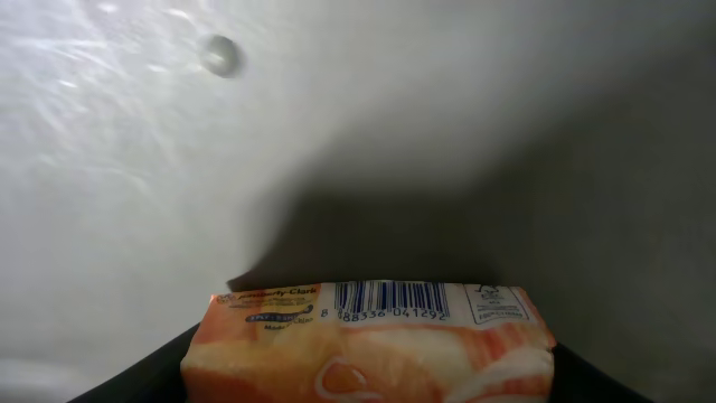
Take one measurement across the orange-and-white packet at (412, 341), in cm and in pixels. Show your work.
Real span ≈ 7.1 cm
Edge pixels: (192, 341), (554, 341)
Span in the image = 554 - 192 = 362 px
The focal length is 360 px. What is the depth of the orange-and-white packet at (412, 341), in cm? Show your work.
Distance from the camera = focal length * real span / span in the image = 360 * 7.1 / 362 = 7.1 cm
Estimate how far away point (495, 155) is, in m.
0.07
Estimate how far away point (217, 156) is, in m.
0.07
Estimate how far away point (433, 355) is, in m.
0.07
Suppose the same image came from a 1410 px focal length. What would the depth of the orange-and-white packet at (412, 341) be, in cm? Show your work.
Distance from the camera = focal length * real span / span in the image = 1410 * 7.1 / 362 = 27.7 cm
